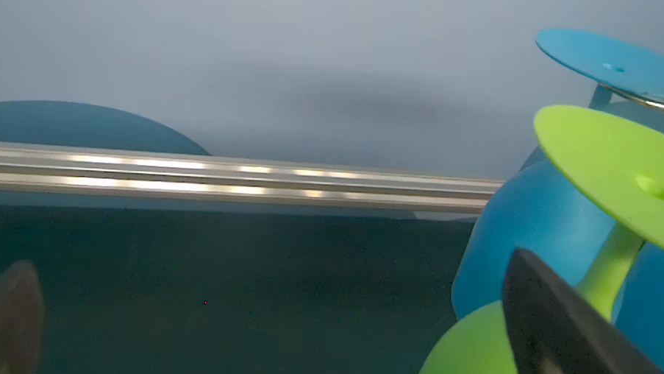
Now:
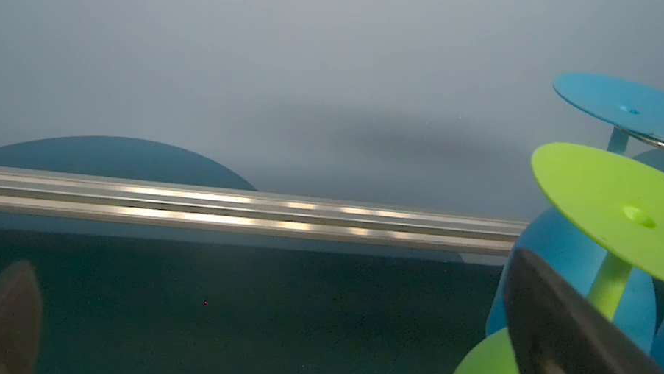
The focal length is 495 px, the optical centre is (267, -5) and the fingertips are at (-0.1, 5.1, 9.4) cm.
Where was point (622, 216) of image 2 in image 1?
[635, 187]
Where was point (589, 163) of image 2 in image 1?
[596, 129]
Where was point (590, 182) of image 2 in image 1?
[600, 150]
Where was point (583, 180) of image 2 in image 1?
[593, 147]
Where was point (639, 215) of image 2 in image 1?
[652, 185]
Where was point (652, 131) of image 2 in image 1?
[642, 90]
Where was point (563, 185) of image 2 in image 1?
[573, 154]
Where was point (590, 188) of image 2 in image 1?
[600, 156]
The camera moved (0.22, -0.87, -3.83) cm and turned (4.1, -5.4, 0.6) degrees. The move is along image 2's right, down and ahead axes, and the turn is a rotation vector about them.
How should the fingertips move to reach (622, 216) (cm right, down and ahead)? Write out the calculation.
Match in image 1: (635, 187)
Lens distortion: small
Without the rotation = (635, 187) rotated by (-4.1, 5.4, -0.6) degrees = (730, 242)
Parallax in x = 730 - 622 = 108 px
Pixels from centre = 730 - 267 = 463 px
Depth = (focal length * move right - pixels from centre * move ahead) / parallax = (495 * 0.22 - 463 * (-3.83)) / 108 = (108.9 - (-1773.29)) / 108 = 1882.19 / 108 = 17.4 cm
Right of the camera ~ 12.5 cm
Down from the camera ~ 7.2 cm
Offset = (right, down, depth) - fingertips = (12.5, 7.2, 17.4) - (-0.1, 5.1, 9.4) = (12.6, 2.1, 8.0) cm
Between the fingers? no
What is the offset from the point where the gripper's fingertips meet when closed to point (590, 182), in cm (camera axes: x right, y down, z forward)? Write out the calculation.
Match in image 1: (600, 150)
Lens distortion: small
Without the rotation = (600, 150) rotated by (-4.1, 5.4, -0.6) degrees = (685, 199)
Parallax in x = 685 - 590 = 95 px
Pixels from centre = 685 - 267 = 418 px
Depth = (focal length * move right - pixels from centre * move ahead) / parallax = (495 * 0.22 - 418 * (-3.83)) / 95 = (108.9 - (-1600.94)) / 95 = 1709.84 / 95 = 18.0 cm
Right of the camera ~ 11.7 cm
Down from the camera ~ 6.3 cm
Offset = (right, down, depth) - fingertips = (11.7, 6.3, 18.0) - (-0.1, 5.1, 9.4) = (11.8, 1.2, 8.6) cm
Between the fingers? no
